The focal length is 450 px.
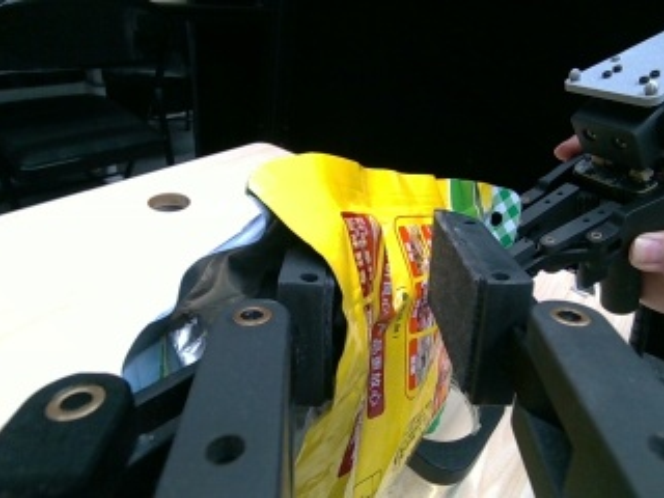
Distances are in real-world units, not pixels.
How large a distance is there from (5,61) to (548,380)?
1238 mm

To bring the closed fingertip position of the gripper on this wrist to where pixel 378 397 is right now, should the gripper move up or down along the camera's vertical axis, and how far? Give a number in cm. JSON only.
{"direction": "down", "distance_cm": 4.4}

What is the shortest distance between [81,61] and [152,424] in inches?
49.98

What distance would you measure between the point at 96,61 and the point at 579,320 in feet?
4.307

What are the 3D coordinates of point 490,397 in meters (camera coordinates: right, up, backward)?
(0.030, -0.028, -0.085)

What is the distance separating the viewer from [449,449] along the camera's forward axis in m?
0.227

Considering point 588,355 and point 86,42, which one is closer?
point 588,355

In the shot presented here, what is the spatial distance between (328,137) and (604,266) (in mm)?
1239

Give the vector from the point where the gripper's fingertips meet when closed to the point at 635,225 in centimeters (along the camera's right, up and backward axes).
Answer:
(15.3, 0.8, -12.5)

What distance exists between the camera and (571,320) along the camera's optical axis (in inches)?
2.88

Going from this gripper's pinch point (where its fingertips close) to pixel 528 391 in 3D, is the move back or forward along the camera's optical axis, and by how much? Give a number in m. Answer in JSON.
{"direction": "back", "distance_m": 0.033}

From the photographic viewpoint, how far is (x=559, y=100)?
0.931 metres

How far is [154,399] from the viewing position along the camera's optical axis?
0.230 feet

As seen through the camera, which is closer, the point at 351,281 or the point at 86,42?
the point at 351,281

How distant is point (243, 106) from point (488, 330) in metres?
1.659

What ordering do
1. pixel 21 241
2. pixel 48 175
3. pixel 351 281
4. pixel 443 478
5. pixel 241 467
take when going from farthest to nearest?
pixel 48 175 > pixel 21 241 > pixel 443 478 > pixel 351 281 > pixel 241 467

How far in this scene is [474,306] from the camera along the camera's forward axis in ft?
0.265

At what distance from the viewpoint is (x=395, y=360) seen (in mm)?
126

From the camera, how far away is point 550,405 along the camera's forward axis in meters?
0.069

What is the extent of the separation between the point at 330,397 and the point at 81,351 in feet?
1.083

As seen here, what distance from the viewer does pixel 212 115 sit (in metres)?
1.693

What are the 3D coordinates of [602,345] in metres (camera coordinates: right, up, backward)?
(0.041, -0.014, -0.065)

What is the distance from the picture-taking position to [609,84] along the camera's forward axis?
0.788 feet

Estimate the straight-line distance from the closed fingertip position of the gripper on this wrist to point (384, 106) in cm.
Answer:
119.9

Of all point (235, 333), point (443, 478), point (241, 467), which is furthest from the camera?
point (443, 478)

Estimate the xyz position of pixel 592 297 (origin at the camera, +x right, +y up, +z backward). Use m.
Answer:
(0.301, -0.056, -0.504)
